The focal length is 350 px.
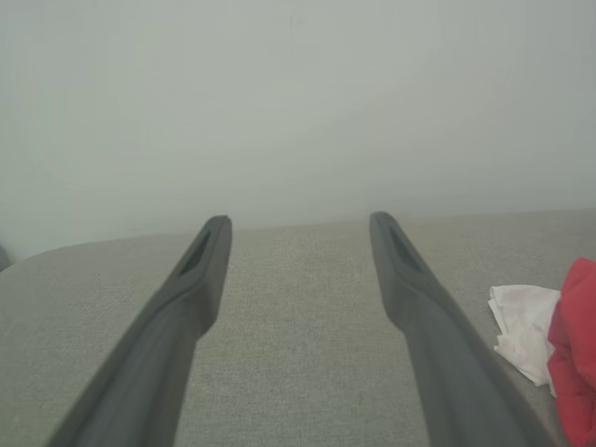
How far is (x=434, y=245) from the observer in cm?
39.3

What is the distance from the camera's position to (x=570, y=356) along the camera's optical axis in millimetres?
207

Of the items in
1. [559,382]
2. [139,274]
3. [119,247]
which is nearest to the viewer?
[559,382]

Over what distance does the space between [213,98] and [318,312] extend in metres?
0.424

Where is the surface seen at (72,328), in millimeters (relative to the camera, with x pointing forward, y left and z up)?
(331, 206, -96)

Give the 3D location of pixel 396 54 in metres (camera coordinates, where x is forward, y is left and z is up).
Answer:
(0.532, -0.157, 0.271)

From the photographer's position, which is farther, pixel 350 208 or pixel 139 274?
pixel 350 208

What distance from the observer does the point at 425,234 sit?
1.366ft

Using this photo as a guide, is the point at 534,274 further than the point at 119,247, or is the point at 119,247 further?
the point at 119,247

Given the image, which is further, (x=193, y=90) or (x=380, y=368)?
(x=193, y=90)

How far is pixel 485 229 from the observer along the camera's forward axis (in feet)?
1.376

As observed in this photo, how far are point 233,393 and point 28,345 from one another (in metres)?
0.203

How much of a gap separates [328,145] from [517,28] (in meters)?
0.354

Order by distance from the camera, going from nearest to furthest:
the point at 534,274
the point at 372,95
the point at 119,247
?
the point at 534,274 < the point at 119,247 < the point at 372,95

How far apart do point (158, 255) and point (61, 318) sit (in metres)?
0.118

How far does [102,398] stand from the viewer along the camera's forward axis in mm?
60

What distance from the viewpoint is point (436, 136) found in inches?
23.29

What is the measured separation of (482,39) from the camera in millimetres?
514

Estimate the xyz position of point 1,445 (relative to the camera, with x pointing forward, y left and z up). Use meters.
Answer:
(0.239, 0.198, -0.149)

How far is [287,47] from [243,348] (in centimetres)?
45.4

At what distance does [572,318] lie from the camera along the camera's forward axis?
0.197m

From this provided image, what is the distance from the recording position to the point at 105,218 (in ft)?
2.303

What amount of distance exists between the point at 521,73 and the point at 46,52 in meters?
0.780
